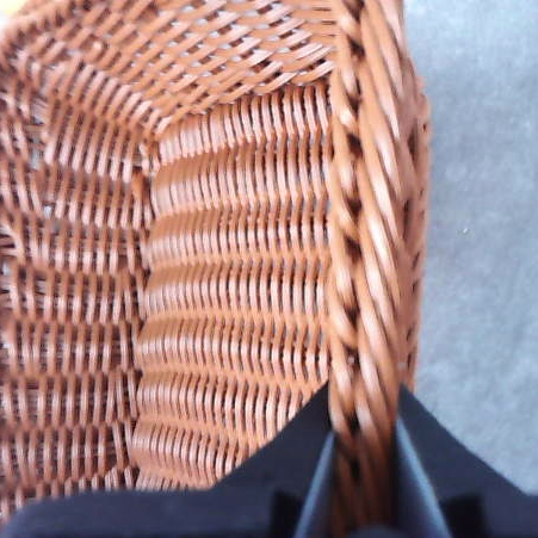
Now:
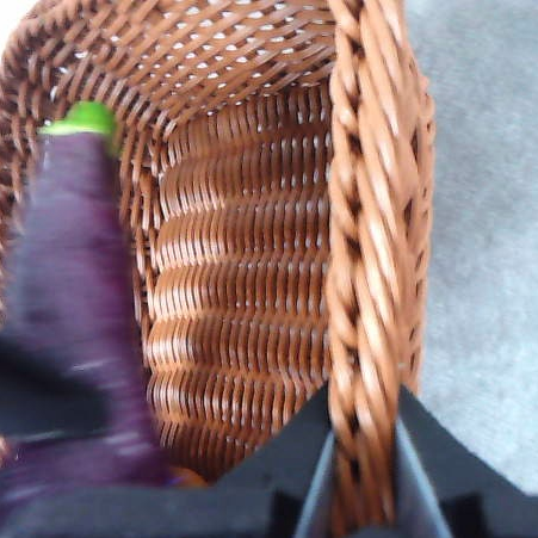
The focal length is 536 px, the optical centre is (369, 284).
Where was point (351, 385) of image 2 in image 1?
moved
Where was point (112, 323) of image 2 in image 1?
moved
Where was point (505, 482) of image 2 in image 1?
on the gripper
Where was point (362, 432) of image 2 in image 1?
moved
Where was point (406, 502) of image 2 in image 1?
on the gripper
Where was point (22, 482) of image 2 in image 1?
out of view
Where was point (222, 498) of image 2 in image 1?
on the gripper
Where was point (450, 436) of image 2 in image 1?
on the gripper
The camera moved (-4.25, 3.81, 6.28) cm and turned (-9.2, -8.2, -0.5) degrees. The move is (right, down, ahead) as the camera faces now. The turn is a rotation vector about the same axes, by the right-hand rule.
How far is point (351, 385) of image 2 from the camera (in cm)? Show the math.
In image 1: it moved, so can't triangulate
Depth ≈ 10.0 cm
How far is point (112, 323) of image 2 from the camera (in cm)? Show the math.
In image 1: it moved, so can't triangulate
Depth ≈ 16.1 cm
